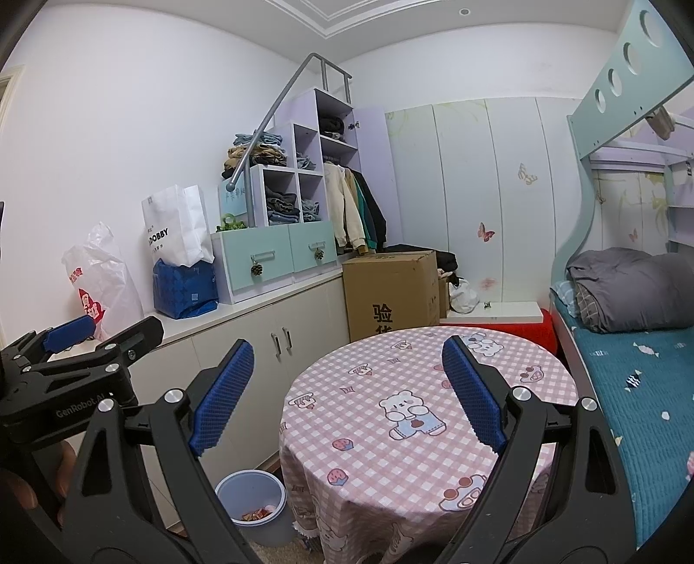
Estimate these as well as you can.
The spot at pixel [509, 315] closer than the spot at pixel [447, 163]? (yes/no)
Yes
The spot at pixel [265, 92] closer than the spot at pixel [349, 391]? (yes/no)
No
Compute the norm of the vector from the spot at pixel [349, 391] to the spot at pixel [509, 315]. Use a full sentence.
The spot at pixel [349, 391] and the spot at pixel [509, 315] sit about 136.7 cm from each other.
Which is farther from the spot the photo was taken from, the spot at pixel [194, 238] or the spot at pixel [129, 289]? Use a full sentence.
Between the spot at pixel [129, 289] and the spot at pixel [194, 238], the one that lies farther from the camera is the spot at pixel [194, 238].
